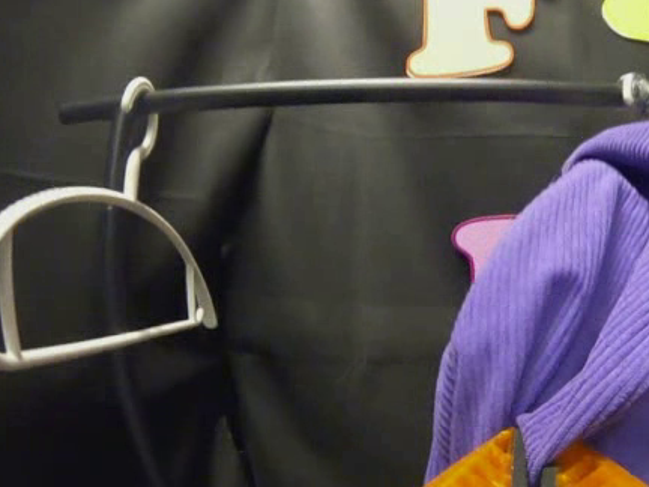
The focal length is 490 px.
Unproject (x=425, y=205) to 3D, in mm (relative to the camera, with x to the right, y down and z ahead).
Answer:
(135, -58, 628)

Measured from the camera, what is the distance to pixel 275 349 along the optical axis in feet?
2.048

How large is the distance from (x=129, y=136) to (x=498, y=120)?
493mm

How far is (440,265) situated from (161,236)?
1.157 feet

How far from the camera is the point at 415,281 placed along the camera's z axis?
61.7cm

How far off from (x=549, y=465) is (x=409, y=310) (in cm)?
50.4

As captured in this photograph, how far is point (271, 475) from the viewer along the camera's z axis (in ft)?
2.000

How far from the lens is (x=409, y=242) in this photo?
626mm

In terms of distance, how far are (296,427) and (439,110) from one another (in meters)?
0.527

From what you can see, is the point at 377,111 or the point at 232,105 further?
the point at 377,111

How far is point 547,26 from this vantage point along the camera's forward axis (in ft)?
2.018

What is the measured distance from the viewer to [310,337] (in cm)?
62.0

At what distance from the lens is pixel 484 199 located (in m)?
0.608

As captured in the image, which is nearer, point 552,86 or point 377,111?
point 552,86

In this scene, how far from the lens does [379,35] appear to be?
0.691 meters

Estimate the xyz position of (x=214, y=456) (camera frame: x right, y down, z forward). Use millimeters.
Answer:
(-179, 313, 586)

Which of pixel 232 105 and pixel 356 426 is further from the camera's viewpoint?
pixel 356 426

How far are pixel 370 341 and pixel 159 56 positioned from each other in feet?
1.518

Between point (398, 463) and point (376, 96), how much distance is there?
1.735 ft

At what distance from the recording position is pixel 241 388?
24.71 inches

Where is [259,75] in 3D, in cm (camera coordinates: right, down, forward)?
(-11.0, -26.1, 65.7)
